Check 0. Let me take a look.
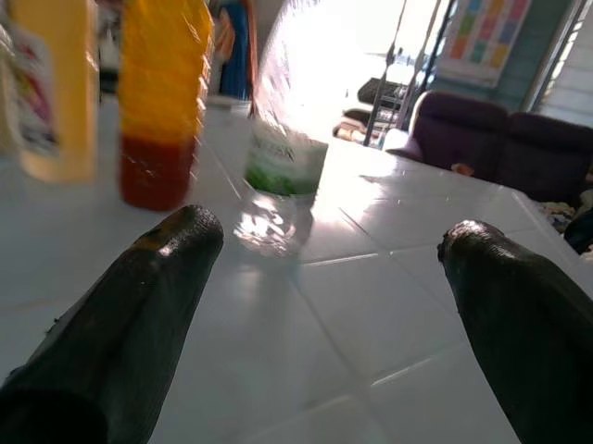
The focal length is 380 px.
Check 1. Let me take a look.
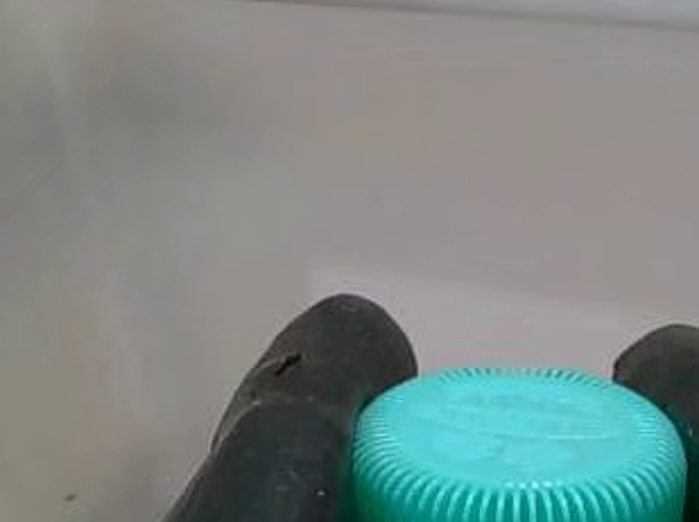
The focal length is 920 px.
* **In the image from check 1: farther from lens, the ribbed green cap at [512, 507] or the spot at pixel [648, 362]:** spot at pixel [648, 362]
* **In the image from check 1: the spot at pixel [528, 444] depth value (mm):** 71
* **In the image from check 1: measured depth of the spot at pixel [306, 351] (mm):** 87
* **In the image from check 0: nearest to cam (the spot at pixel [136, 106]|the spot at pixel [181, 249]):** spot at pixel [181, 249]
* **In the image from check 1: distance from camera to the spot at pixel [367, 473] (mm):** 71
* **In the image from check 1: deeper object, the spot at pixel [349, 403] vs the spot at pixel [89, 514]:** spot at pixel [89, 514]
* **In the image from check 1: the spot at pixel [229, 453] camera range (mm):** 71
